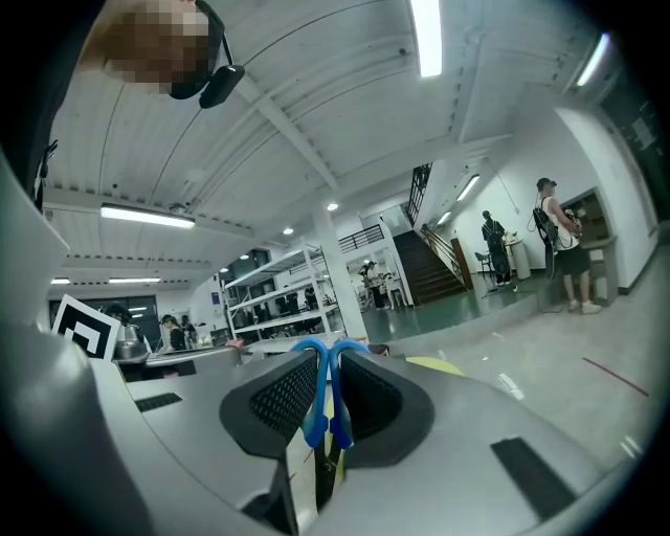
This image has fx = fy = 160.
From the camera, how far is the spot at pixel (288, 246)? 551.5 centimeters
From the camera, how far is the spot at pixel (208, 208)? 186.2 centimeters
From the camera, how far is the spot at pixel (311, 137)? 142.3 centimeters
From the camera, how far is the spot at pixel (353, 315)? 217.8 centimeters
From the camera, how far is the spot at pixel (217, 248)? 296.4 centimeters
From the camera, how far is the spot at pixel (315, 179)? 212.2 centimeters
